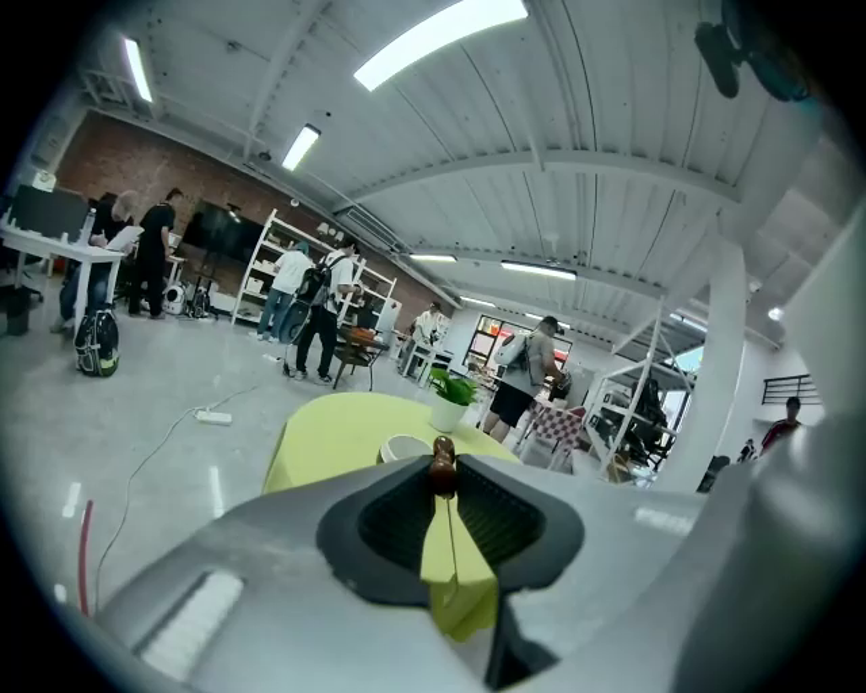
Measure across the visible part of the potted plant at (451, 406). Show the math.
True size ≈ 14.9 cm
Edges: (451, 431), (453, 378)
Size in the image = √((453 − 451)² + (431 − 378)²) = 53 px
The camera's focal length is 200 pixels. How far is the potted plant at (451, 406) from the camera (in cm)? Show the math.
Distance from the camera = focal length × true size ÷ size in the image = 200 × 14.9 ÷ 53 = 56.2 cm
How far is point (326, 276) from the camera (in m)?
1.772
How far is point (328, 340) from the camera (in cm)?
201.7
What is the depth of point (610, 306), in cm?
300.6
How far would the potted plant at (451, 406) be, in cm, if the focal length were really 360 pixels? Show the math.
Distance from the camera = focal length × true size ÷ size in the image = 360 × 14.9 ÷ 53 = 101.2 cm
